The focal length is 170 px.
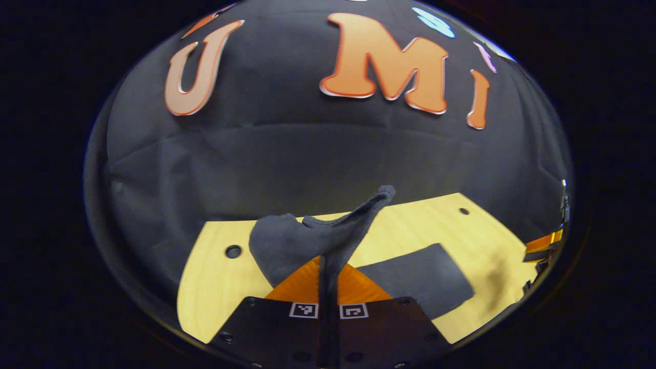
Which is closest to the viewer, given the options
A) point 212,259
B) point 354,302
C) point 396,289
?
point 354,302

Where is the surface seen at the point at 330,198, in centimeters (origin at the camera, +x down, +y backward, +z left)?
(4.0, -52.9, -0.9)

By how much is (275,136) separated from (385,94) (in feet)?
1.01

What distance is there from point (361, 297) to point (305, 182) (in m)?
0.43

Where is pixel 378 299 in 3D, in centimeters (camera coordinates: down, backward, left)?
(7.5, -7.2, -3.0)

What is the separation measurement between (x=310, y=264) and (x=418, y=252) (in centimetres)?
38.9

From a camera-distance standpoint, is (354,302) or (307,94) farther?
(307,94)

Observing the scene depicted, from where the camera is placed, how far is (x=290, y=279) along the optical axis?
10.0cm

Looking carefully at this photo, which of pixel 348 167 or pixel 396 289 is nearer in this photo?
pixel 396 289

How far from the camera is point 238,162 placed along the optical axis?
1.375ft

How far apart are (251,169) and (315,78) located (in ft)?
1.08

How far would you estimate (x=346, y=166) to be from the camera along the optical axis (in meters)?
0.47

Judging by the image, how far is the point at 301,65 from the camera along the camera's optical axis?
0.28 metres

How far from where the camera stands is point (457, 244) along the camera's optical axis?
14.60 inches

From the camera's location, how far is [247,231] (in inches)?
19.33

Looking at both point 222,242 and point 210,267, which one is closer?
point 210,267

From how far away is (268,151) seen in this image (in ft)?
1.36

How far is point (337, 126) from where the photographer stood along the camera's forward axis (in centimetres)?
38.6

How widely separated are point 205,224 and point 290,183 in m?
0.42

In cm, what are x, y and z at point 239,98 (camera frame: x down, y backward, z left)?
(-25.2, -30.5, 21.9)

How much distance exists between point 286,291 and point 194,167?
537 mm

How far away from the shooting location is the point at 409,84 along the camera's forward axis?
0.31 m

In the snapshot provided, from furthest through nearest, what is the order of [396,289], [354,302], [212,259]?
[212,259] → [396,289] → [354,302]
